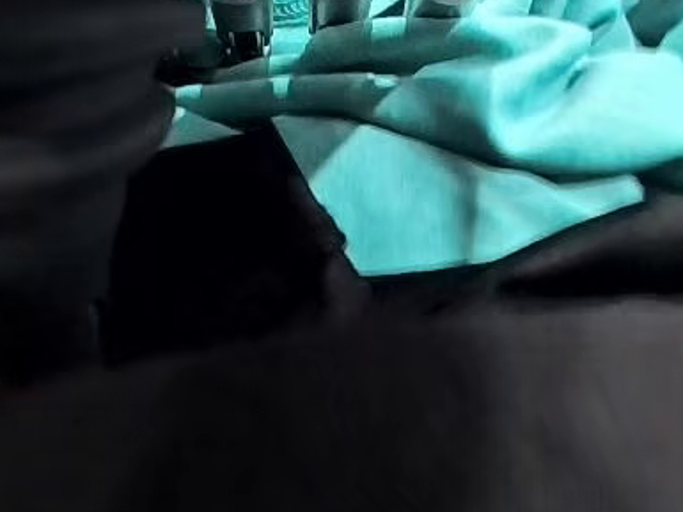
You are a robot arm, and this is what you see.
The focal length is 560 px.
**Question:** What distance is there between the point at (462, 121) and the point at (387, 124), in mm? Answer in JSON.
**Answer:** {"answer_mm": 16}

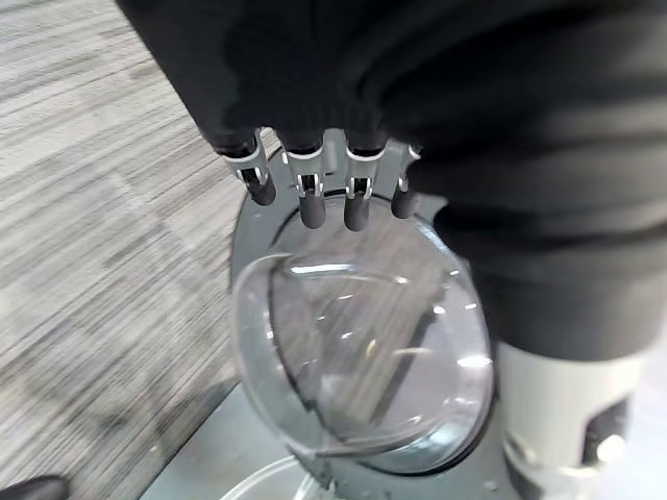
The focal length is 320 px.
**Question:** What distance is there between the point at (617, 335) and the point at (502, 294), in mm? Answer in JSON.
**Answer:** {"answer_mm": 21}

